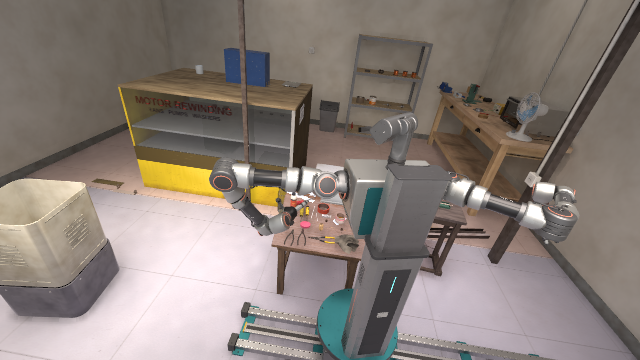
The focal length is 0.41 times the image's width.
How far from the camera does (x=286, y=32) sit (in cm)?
423.2

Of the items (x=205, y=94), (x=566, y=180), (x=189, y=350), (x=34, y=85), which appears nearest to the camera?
(x=189, y=350)

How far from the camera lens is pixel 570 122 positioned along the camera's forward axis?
1728 mm

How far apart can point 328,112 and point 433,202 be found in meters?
3.759

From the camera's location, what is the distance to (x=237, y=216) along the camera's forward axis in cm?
251.4

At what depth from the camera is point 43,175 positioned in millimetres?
2758

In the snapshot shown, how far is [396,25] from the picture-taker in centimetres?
401.6

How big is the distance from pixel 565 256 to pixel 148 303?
3241mm

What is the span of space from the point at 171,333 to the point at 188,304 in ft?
0.615

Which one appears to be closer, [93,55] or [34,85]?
[34,85]

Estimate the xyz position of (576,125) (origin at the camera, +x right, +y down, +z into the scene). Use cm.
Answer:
(159.6, -33.9, 170.0)

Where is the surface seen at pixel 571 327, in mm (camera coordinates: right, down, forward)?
(1718, 1007, 1866)

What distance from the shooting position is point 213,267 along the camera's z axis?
1996 millimetres

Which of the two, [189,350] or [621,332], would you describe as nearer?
[189,350]

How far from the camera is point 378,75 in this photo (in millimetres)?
3956

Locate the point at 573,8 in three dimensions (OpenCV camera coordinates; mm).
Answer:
(2460, -1664, 2652)

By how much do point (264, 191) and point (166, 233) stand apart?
0.884 m

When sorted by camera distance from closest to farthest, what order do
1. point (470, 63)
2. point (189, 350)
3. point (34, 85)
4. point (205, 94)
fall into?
1. point (189, 350)
2. point (205, 94)
3. point (34, 85)
4. point (470, 63)

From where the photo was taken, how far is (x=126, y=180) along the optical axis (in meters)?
2.828

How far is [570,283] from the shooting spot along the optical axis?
221.4cm

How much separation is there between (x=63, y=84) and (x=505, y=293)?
4.672 metres

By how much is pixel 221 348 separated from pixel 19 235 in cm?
111.9
